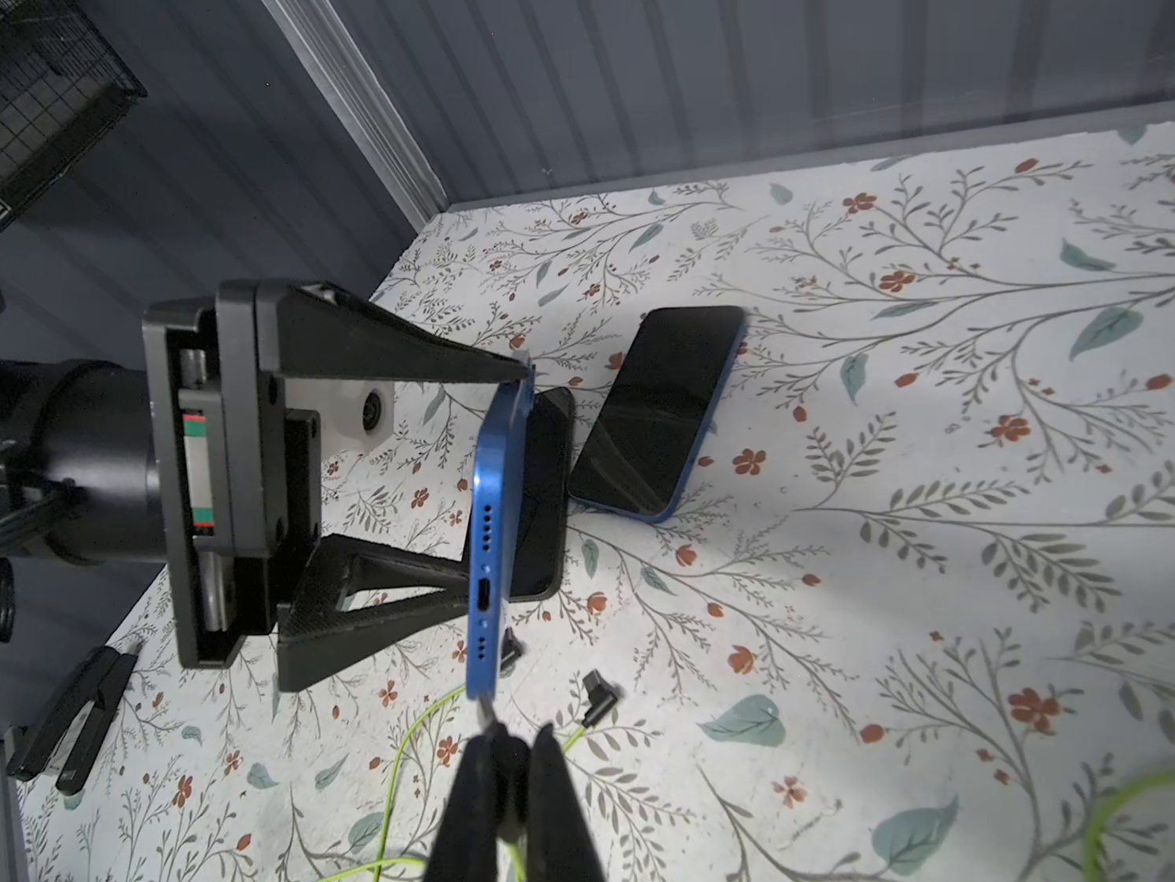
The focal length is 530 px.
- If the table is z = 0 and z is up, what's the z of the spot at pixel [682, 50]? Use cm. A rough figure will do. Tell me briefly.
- The spot at pixel [682, 50] is 7 centimetres above the table.
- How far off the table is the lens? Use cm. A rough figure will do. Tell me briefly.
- The lens's height over the table is 26 centimetres.
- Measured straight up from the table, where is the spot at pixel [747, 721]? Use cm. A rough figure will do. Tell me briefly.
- Measured up from the table, the spot at pixel [747, 721] is at 0 centimetres.
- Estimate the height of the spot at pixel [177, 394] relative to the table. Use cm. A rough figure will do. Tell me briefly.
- The spot at pixel [177, 394] is 21 centimetres above the table.
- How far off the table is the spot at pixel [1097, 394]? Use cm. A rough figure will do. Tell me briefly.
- Relative to the table, the height of the spot at pixel [1097, 394] is 0 centimetres.
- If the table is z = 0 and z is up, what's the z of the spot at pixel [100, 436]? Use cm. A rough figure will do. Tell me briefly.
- Measured up from the table, the spot at pixel [100, 436] is at 22 centimetres.
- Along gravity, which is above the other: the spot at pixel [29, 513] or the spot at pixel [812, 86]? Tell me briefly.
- The one that's higher is the spot at pixel [29, 513].
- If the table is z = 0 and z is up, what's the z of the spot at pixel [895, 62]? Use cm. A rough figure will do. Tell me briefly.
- The spot at pixel [895, 62] is 3 centimetres above the table.
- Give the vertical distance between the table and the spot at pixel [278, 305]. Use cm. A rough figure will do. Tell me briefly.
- The spot at pixel [278, 305] is 22 centimetres above the table.
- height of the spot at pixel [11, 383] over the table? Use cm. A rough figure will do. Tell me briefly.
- Relative to the table, the height of the spot at pixel [11, 383] is 23 centimetres.
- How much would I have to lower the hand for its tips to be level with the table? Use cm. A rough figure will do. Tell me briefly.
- The fingertips are 16 centimetres off the table.
